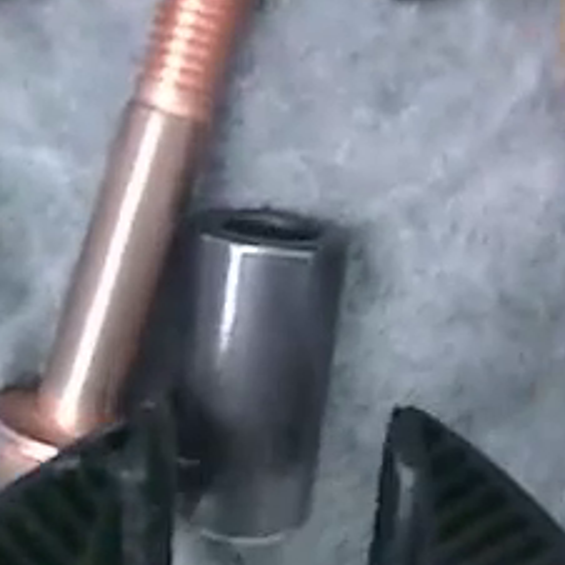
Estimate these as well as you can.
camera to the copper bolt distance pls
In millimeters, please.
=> 124 mm
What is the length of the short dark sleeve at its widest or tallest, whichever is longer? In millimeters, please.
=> 39 mm
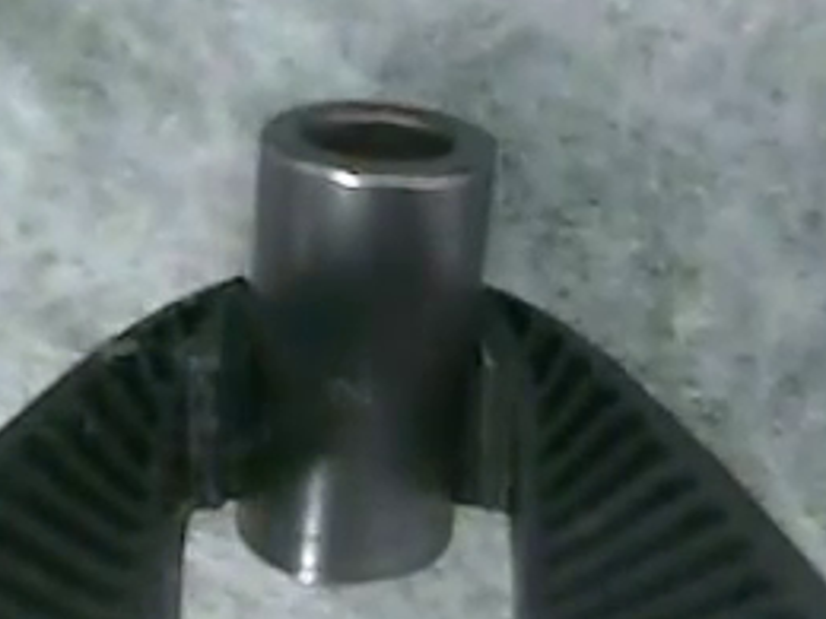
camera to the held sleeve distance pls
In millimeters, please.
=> 107 mm
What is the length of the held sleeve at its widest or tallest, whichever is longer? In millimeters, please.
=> 39 mm
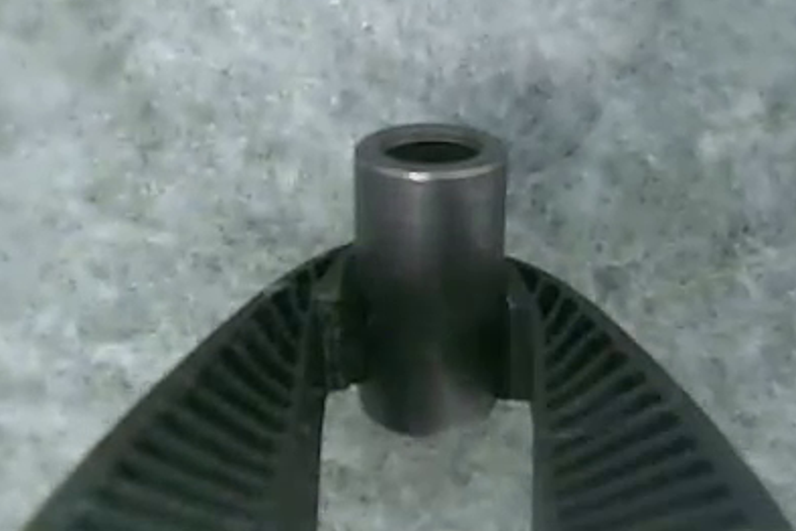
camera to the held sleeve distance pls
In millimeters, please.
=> 108 mm
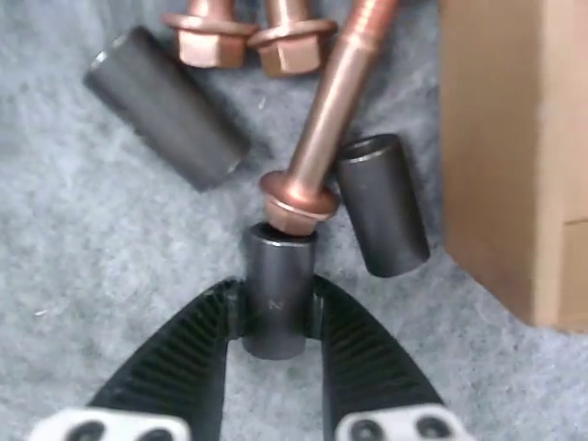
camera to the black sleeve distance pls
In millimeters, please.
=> 105 mm
